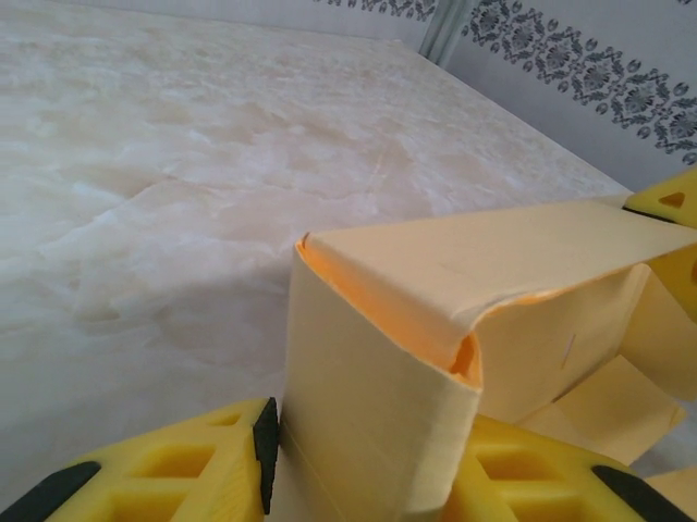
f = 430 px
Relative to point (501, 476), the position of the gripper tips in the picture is higher.
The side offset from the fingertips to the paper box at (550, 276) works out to 34 millimetres to the right.
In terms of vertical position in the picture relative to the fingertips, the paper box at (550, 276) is further up.
